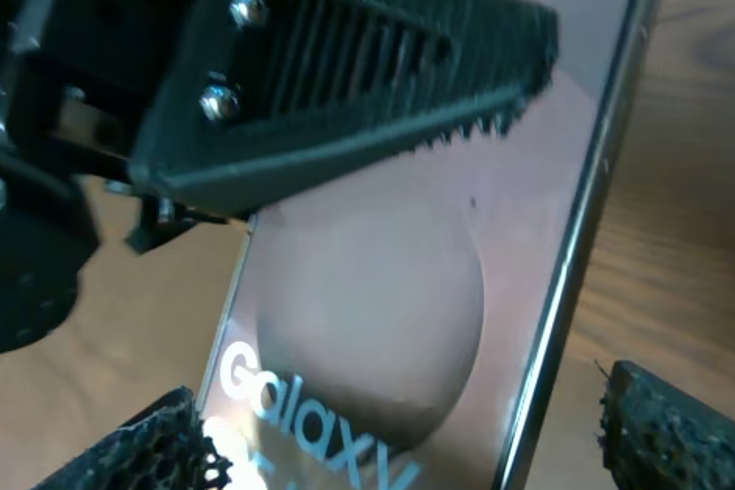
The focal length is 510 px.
**Question:** So how far away from us is the phone located at 395,322 in this picture? Reply in plain English.
**Answer:** It's about 9.2 cm away.

**Question:** Where is the phone located at 395,322 left-right relative to the gripper fingers, and how far? Reply in plain English.
**Answer:** I'd say 0.2 cm right.

**Question:** Up or down in my own frame, to aim at the phone located at 395,322? Reply in plain English.
**Answer:** The answer is up.

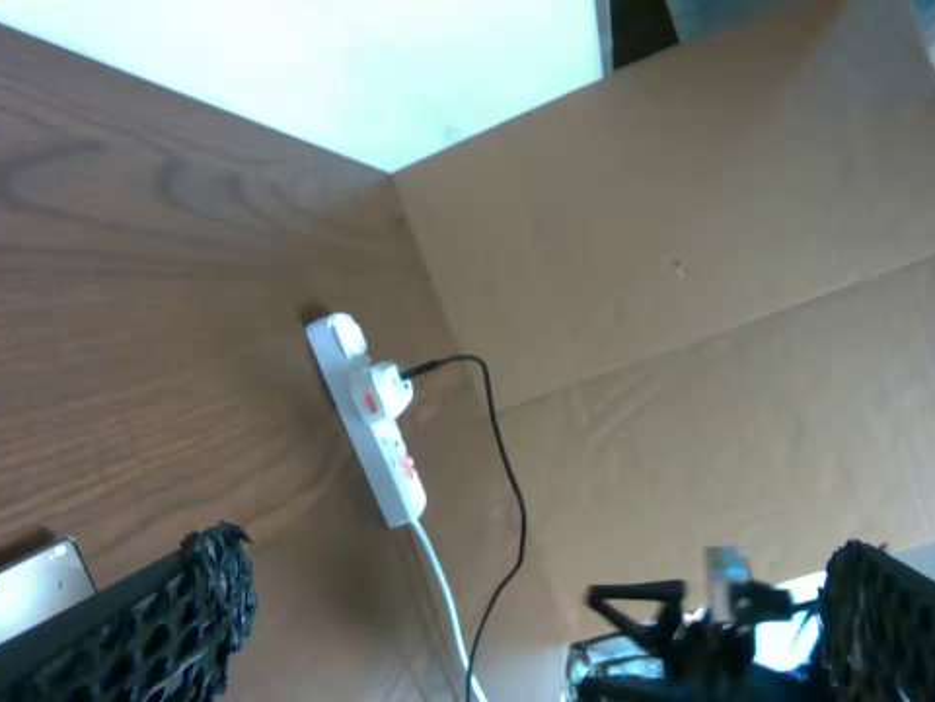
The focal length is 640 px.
**Question:** So how far away from us is the phone located at 4,603 in this picture? Reply in plain English.
**Answer:** It's about 25.3 cm away.

**Question:** Where is the phone located at 4,603 left-right relative to the gripper fingers, and how far? Reply in plain English.
**Answer:** I'd say 21.6 cm left.

**Question:** Up or down in my own frame, to aim at the phone located at 4,603? Reply in plain English.
**Answer:** The answer is down.

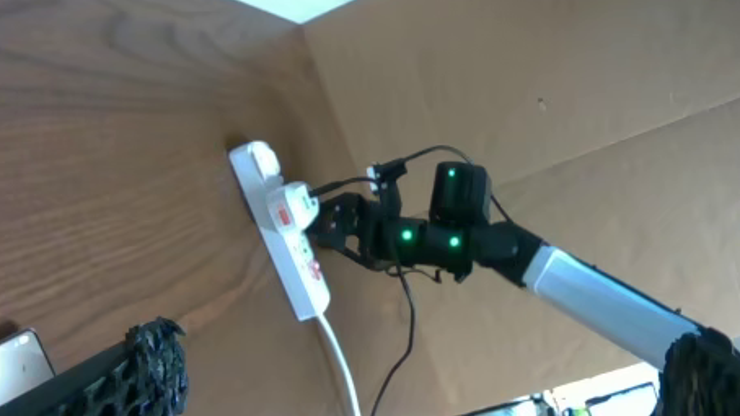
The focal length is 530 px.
**Question:** So how far away from us is the phone located at 0,372 in this picture? Reply in plain English.
**Answer:** It's about 26.5 cm away.

**Question:** Where is the phone located at 0,372 left-right relative to the gripper fingers, and how far? Reply in plain English.
**Answer:** I'd say 21.4 cm left.

**Question:** Up or down in my own frame, to aim at the phone located at 0,372? Reply in plain English.
**Answer:** The answer is down.

